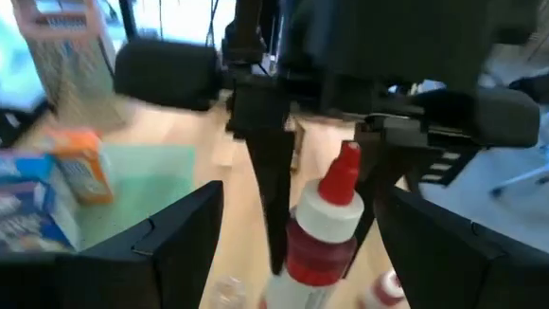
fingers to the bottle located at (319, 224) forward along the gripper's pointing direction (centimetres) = 0.9
